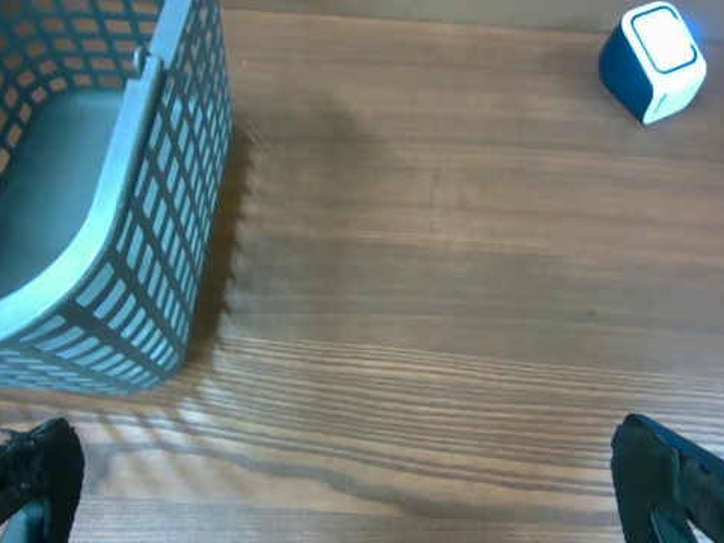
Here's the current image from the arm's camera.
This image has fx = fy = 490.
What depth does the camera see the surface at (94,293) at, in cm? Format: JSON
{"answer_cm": 25.1}
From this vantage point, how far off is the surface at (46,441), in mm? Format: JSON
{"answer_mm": 76}
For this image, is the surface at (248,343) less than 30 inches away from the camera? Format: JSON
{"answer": true}
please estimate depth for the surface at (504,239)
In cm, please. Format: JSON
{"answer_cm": 55.0}
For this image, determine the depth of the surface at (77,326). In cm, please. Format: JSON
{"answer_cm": 26.0}
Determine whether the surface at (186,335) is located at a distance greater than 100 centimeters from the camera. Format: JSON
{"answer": false}
